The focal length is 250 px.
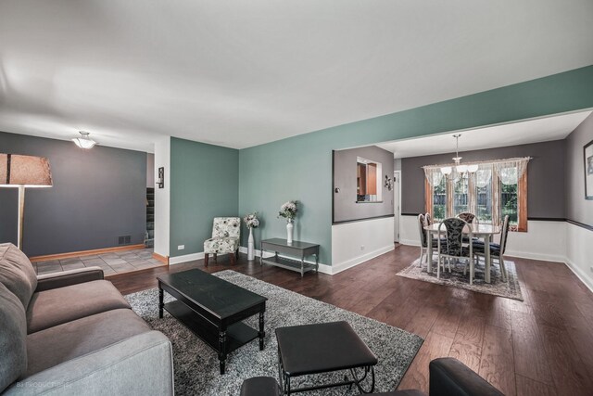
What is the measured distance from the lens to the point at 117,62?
220 cm

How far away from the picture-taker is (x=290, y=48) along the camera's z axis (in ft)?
6.57

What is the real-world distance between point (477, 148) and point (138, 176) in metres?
8.36

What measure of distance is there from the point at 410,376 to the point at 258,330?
4.32 ft

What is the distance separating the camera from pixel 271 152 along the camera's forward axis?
531 cm

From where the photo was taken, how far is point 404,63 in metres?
2.21

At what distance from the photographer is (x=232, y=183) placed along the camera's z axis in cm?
592

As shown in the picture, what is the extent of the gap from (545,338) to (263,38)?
3.61 m

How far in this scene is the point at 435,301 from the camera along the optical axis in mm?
3096

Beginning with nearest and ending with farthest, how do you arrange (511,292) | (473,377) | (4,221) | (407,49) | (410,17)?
(473,377) < (410,17) < (407,49) < (511,292) < (4,221)

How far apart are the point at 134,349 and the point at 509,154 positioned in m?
7.35

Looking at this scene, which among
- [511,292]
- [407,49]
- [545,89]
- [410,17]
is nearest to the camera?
[410,17]

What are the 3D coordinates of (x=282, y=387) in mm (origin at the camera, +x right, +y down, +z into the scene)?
(-92, 1214, 1582)

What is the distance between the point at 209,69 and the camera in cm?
232

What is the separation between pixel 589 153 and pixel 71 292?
21.5 ft

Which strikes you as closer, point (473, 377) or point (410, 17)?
point (473, 377)

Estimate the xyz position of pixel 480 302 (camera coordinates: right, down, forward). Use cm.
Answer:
(229, 131, 307)

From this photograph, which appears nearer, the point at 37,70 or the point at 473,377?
the point at 473,377

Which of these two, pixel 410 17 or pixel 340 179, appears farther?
pixel 340 179

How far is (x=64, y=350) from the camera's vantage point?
4.21ft

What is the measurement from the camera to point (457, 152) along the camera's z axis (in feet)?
18.9

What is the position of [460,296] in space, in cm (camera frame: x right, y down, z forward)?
(217, 131, 328)

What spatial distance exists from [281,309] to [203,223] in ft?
10.5
